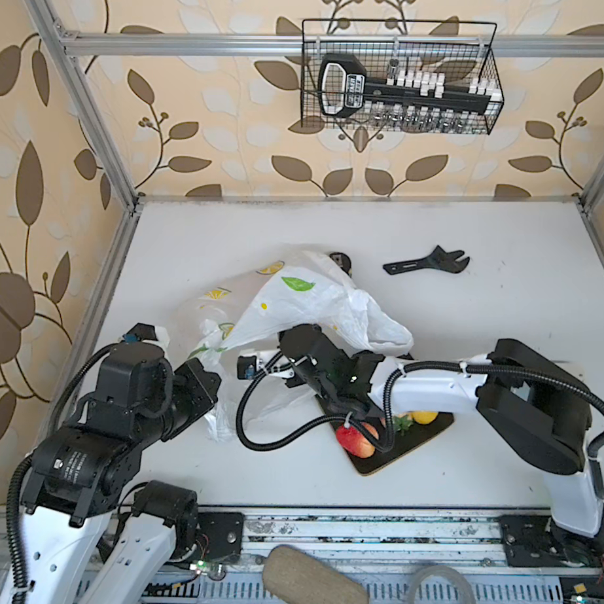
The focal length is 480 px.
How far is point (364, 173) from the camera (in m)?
1.213
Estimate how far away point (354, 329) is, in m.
0.772
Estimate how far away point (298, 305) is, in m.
0.840
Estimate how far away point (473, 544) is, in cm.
75.9
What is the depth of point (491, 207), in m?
1.235
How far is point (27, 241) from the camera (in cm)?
87.6
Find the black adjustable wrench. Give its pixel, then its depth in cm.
(453, 262), 109.5 cm
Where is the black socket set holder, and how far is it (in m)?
(345, 86), 0.856 m
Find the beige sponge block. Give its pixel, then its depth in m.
(300, 579), 0.689 m
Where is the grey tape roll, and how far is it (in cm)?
(465, 591), 72.2 cm
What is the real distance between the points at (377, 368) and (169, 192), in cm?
83.5
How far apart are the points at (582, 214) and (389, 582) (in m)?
0.948
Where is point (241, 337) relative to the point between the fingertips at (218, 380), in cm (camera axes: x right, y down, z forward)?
2.5, -5.5, 4.7
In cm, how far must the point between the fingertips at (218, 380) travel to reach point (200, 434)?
8.3
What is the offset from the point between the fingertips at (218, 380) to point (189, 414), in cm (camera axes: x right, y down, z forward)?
-1.1, 1.3, -10.8
